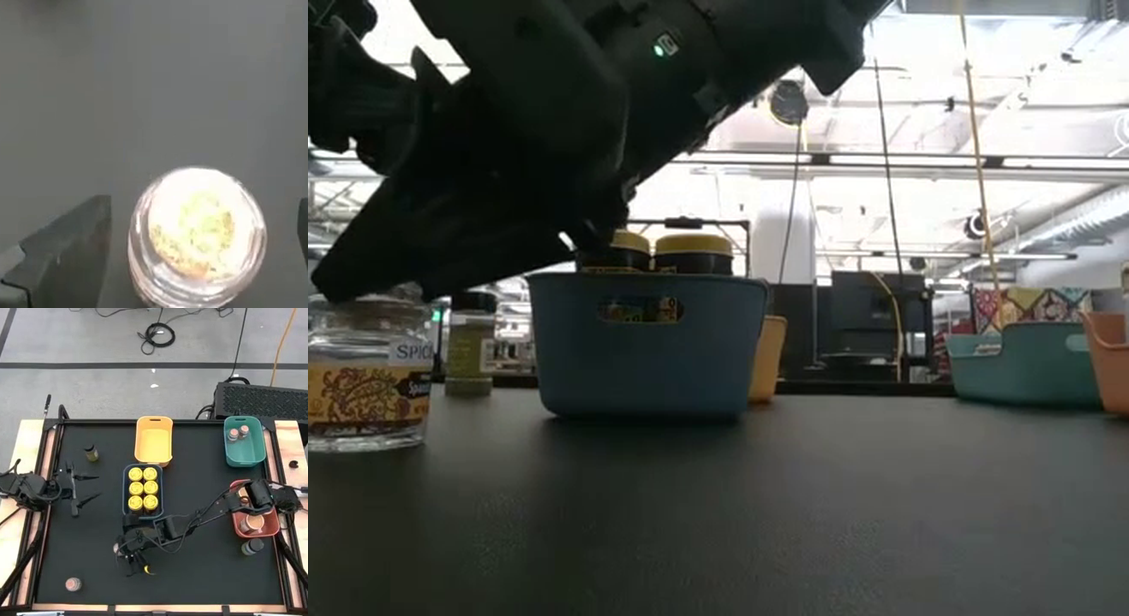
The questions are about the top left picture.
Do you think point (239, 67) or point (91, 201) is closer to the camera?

point (91, 201)

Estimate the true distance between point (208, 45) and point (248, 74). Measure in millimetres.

27

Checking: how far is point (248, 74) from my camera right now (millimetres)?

197

